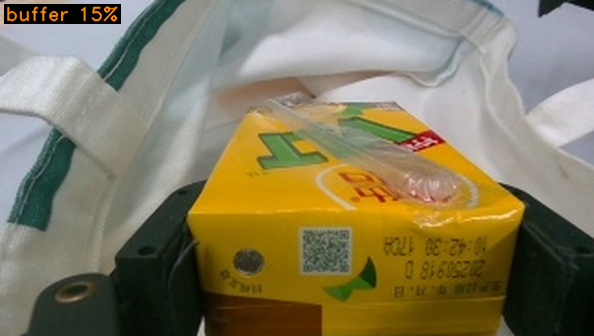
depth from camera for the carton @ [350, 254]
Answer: about 7 cm
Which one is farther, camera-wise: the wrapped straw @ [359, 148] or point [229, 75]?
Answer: point [229, 75]
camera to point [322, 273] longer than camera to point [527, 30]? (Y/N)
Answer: N
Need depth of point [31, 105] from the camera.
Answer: about 12 cm
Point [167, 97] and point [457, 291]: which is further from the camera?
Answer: point [167, 97]
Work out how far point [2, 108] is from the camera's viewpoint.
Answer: about 13 cm
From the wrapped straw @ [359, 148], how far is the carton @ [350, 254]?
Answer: about 3 cm
